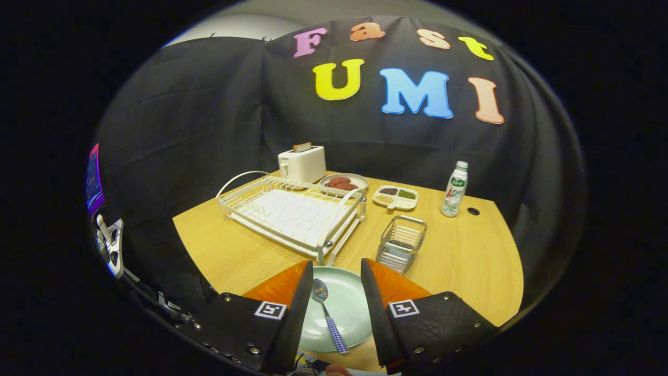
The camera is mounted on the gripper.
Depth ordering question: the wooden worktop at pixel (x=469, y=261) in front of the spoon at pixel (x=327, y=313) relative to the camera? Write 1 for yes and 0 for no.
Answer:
0
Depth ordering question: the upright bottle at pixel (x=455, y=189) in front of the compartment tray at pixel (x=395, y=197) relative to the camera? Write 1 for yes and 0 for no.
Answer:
1
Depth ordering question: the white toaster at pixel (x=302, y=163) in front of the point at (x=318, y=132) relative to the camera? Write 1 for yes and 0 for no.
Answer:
1
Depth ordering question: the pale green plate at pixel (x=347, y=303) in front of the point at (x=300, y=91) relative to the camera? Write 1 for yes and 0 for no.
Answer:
1
